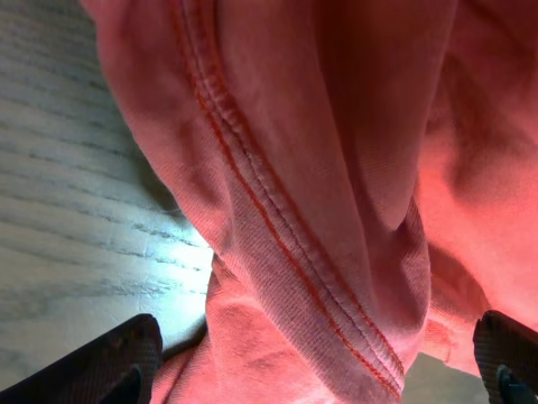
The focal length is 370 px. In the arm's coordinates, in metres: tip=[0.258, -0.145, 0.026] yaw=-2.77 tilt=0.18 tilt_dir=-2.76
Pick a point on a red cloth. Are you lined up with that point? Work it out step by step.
Red cloth: at (409, 150)
Where the gripper would land: (315, 331)
Offset right in the picture ≈ 0.026 m
Offset up in the picture ≈ 0.045 m
Picture right, in the arm's axes = (cos(yaw), sin(yaw)) = (cos(-2.77), sin(-2.77)) = (-0.932, -0.363)
Picture up, in the arm's axes = (-sin(yaw), cos(yaw)) = (0.363, -0.932)
Move = offset right · picture right + offset up · picture up = 0.026 · (-0.932, -0.363) + 0.045 · (0.363, -0.932) = (-0.008, -0.051) m
Target = tip + move = (0.258, -0.145) + (-0.008, -0.051) = (0.250, -0.196) m
Length of the move = √((-0.008)² + (-0.051)²) = 0.052 m
Lined up (within 0.02 m)? 0.052 ≥ 0.02, so no
